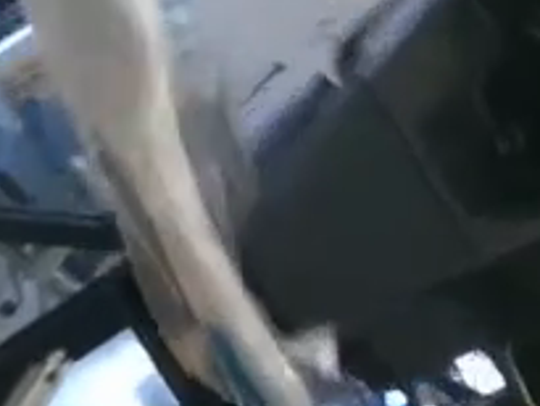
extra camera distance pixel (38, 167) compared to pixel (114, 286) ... 189.4cm
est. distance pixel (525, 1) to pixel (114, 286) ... 52.0cm
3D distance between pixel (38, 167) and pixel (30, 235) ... 200.5cm
